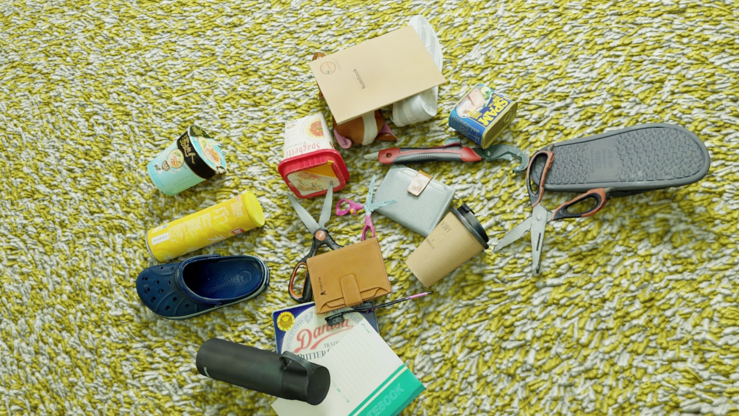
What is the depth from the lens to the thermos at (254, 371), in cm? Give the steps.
Edges: (197, 351), (329, 388)
Physical span across the line of sight ≈ 22.3 cm
Span in the image = √((329 - 197)² + (388 - 351)²) = 137 px
Focal length ≈ 530 px
Depth = focal length × physical span / span in the image = 530 × 22.3 / 137 = 86.3 cm
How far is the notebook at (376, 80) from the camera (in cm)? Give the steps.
Edges: (322, 94), (427, 52)
Physical span across the line of sight ≈ 20.2 cm
Span in the image = √((427 - 322)² + (94 - 52)²) = 113 px
Depth = focal length × physical span / span in the image = 530 × 20.2 / 113 = 94.7 cm
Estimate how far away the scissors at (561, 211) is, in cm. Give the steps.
Edges: (599, 187), (536, 273)
Physical span across the line of sight ≈ 18.0 cm
Span in the image = √((599 - 536)² + (273 - 187)²) = 107 px
Depth = focal length × physical span / span in the image = 530 × 18.0 / 107 = 89.2 cm
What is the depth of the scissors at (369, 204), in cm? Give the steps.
Edges: (335, 212), (375, 177)
Physical span across the line of sight ≈ 9.6 cm
Span in the image = √((375 - 335)² + (212 - 177)²) = 53 px
Depth = focal length × physical span / span in the image = 530 × 9.6 / 53 = 96.0 cm
